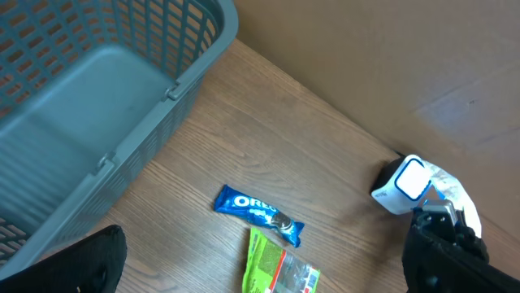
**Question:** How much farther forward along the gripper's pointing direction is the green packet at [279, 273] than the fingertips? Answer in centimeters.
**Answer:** 27.0 cm

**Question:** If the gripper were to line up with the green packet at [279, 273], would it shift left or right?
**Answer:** Right

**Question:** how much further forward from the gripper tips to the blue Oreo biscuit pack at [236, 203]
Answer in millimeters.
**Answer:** 344 mm

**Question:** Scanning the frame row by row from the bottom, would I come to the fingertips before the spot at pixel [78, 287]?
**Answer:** No

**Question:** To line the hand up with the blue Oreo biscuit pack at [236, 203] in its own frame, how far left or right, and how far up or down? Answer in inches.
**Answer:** Left 2.0 in and down 9.9 in

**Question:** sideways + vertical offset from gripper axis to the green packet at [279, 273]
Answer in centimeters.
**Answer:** Right 3.3 cm and down 35.8 cm

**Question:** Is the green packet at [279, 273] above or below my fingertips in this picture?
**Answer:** Below

